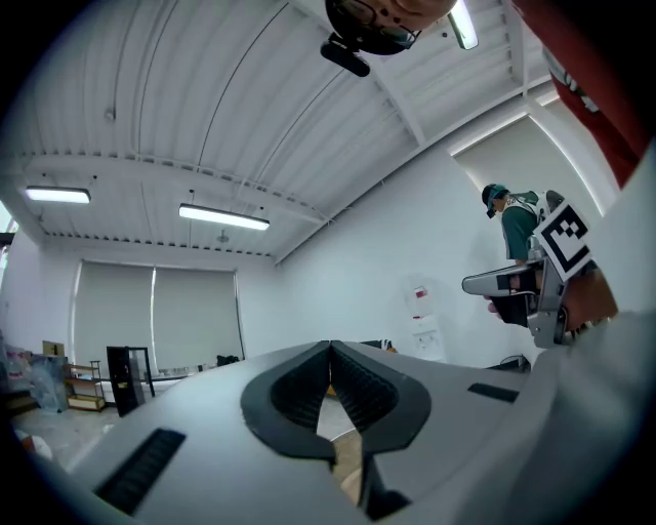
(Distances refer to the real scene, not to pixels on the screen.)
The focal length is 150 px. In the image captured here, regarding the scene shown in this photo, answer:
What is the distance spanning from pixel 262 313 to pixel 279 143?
3.142m

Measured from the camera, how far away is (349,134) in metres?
1.472

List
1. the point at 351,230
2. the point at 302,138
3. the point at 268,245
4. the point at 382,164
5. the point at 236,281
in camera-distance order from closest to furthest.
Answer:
the point at 302,138, the point at 382,164, the point at 351,230, the point at 236,281, the point at 268,245

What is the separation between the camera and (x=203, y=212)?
4.968 ft

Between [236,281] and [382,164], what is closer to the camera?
[382,164]

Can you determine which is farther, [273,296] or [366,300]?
[273,296]

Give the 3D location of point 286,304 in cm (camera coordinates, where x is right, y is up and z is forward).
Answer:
(-100.1, -96.3, 360.0)

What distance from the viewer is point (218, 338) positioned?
2498 mm

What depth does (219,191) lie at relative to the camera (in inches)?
60.96

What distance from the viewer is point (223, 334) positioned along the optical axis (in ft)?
8.494

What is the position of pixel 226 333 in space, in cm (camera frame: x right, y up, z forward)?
(-203.6, -139.3, 261.7)

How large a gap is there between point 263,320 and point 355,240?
2.550 meters

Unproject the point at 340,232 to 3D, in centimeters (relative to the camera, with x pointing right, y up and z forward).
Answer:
(21.5, 53.9, 257.1)

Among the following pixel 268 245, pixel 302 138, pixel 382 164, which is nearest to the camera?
pixel 302 138

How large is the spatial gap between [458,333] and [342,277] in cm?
173.7

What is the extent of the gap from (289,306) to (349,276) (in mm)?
1784

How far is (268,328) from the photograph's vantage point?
311.9cm

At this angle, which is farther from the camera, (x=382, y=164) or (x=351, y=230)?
(x=351, y=230)

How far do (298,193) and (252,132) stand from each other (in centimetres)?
113.8

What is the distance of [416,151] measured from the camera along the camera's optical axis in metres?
1.547

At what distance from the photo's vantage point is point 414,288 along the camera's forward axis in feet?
5.064

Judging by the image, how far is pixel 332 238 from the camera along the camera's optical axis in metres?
2.694

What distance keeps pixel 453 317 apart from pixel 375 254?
1.232 metres
